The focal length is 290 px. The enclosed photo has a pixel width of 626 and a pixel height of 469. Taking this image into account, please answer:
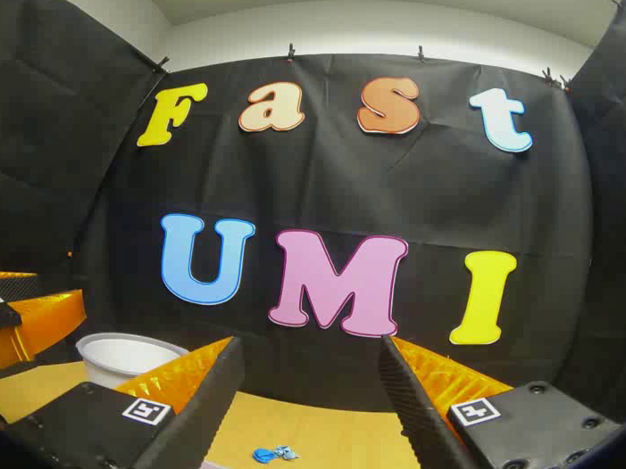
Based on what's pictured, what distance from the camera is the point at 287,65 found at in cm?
89.0

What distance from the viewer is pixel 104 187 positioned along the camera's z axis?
85.1cm

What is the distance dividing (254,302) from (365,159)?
0.531 meters

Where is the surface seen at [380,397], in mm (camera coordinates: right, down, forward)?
(182, 501, 634)

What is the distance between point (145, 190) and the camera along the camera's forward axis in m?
0.854

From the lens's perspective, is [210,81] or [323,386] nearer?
[323,386]

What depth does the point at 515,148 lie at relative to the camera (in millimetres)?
648

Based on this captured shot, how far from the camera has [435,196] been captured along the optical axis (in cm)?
67.7

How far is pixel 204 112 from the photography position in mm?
890

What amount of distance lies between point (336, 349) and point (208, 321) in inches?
14.40

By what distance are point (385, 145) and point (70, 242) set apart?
3.493 ft

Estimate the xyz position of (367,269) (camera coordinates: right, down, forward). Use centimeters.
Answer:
(13.1, 9.8, 67.5)

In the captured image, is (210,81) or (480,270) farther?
(210,81)

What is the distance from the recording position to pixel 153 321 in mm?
771

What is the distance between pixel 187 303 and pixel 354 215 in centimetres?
55.9

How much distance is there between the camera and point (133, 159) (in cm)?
89.3

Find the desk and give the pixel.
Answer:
[354,441]
